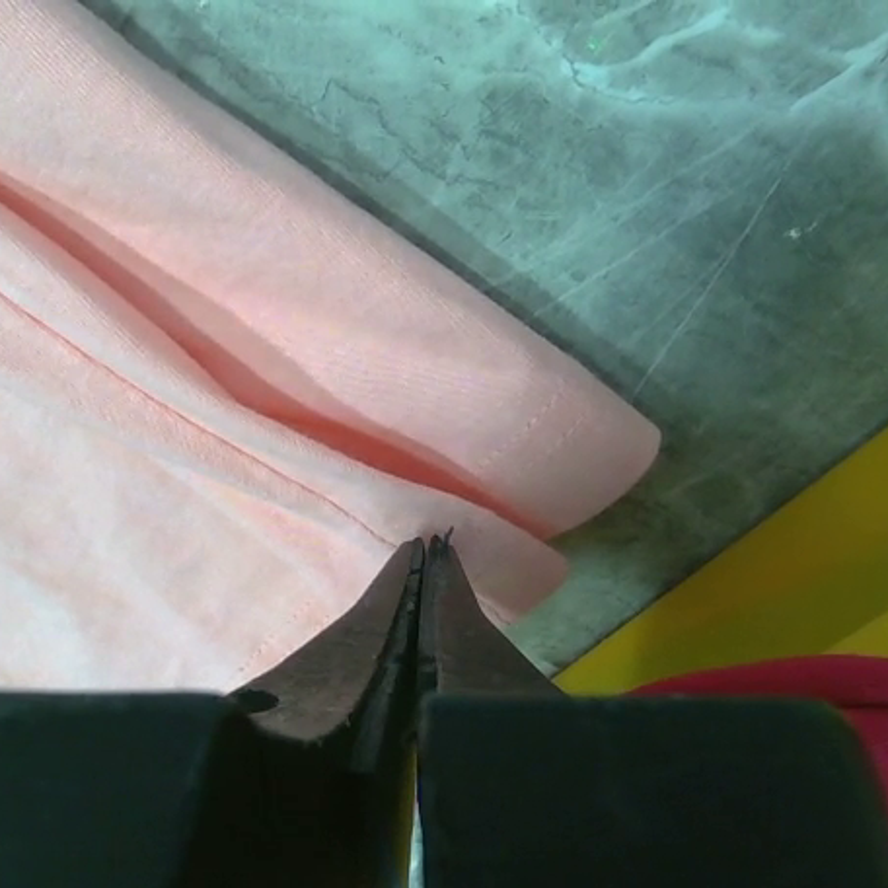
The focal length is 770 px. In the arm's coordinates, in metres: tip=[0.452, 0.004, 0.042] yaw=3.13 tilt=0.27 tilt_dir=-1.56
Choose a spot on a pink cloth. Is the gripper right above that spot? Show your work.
Pink cloth: pixel (147, 394)
Where the gripper would land: (429, 517)
Offset right in the picture: about -0.054 m
Offset up in the picture: about 0.027 m
Picture right, in the arm's axes = (cos(yaw), sin(yaw)) = (cos(3.13), sin(3.13)) = (-1.000, 0.012)
Picture up, in the arm's axes = (-sin(yaw), cos(yaw)) = (-0.012, -1.000)
Move = offset right * picture right + offset up * picture up = -0.054 * (-1.000, 0.012) + 0.027 * (-0.012, -1.000) = (0.054, -0.028) m
Goal = tip + move = (0.452, 0.004) + (0.054, -0.028) = (0.506, -0.024) m
Length of the move = sqrt(0.054^2 + (-0.028)^2) = 0.061 m
Lined up (within 0.02 m)? 0.061 >= 0.02, so no
